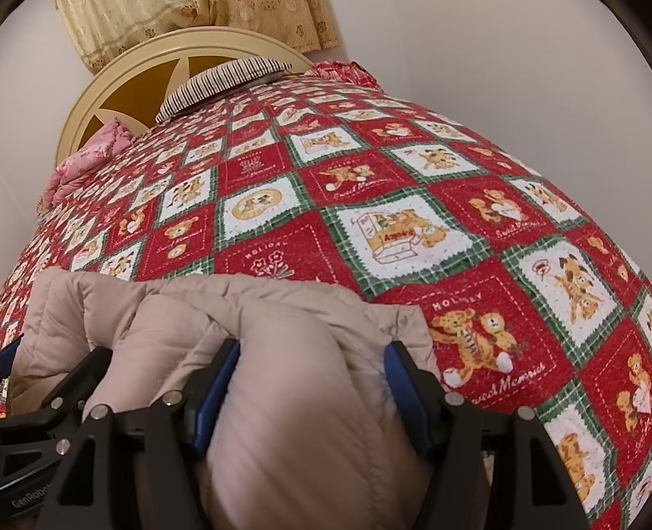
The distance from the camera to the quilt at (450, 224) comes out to 0.176 m.
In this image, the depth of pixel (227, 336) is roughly 0.100 m.
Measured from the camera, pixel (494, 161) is 0.258 m away.
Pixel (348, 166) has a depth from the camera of 0.259 m.
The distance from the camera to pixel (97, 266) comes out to 0.252 m.
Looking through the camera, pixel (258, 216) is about 0.226 m away.
